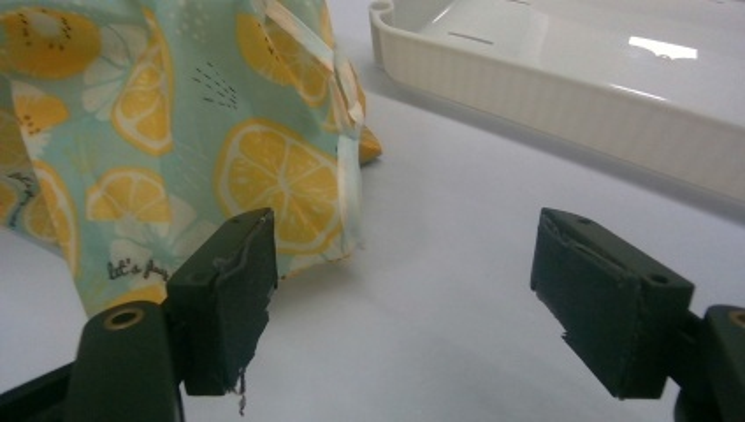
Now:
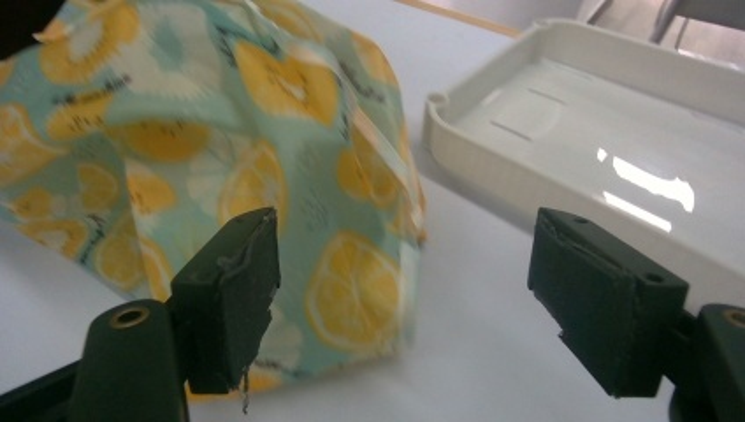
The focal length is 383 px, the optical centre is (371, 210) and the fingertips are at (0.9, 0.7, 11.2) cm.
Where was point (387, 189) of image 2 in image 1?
[316, 85]
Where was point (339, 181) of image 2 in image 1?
[244, 55]
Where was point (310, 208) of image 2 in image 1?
[206, 79]
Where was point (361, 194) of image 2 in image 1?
[277, 75]
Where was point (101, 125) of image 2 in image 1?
out of view
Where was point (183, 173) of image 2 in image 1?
[76, 86]
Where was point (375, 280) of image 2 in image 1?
[308, 173]
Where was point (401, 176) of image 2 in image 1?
[326, 60]
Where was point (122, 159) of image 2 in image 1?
[9, 85]
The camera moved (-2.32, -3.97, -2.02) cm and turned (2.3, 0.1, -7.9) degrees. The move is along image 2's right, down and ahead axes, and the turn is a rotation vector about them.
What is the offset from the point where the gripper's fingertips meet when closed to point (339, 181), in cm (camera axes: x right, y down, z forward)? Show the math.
Same point in image 1: (244, 55)
Lens distortion: small
Corrected for the turn = (244, 55) rotated by (-2.3, -0.1, 7.9) degrees = (266, 57)
Shift in y = 57 - 181 = -124 px
Pixels from centre = 57 - 210 = -153 px
Depth = (focal length · move down - pixels from centre · move ahead) / shift = (383 · (-3.97) - (-153) · (-2.02)) / (-124) = (-1520.51 - 309.06) / (-124) = -1829.57 / (-124) = 14.8 cm
Right of the camera = (x - centre x) · depth / focal length = (339 - 371) · 14.8 / 383 = -1.2 cm
Down from the camera = (y - centre y) · depth / focal length = (181 - 210) · 14.8 / 383 = -1.1 cm
From the fingertips = (right, down, depth) - fingertips = (-1.2, -1.1, 14.8) - (0.9, 0.7, 11.2) = (-2.1, -1.8, 3.6) cm
Between the fingers? no
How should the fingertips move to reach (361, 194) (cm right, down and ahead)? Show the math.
Same point in image 1: (277, 75)
Lens distortion: small
Corrected for the turn = (277, 75) rotated by (-2.3, -0.1, 7.9) degrees = (296, 81)
Shift in y = 81 - 194 = -113 px
Pixels from centre = 81 - 210 = -129 px
Depth = (focal length · move down - pixels from centre · move ahead) / shift = (383 · (-3.97) - (-129) · (-2.02)) / (-113) = (-1520.51 - 260.58) / (-113) = -1781.09 / (-113) = 15.8 cm
Right of the camera = (x - centre x) · depth / focal length = (361 - 371) · 15.8 / 383 = -0.4 cm
Down from the camera = (y - centre y) · depth / focal length = (194 - 210) · 15.8 / 383 = -0.7 cm
From the fingertips = (right, down, depth) - fingertips = (-0.4, -0.7, 15.8) - (0.9, 0.7, 11.2) = (-1.3, -1.4, 4.6) cm
Between the fingers? no
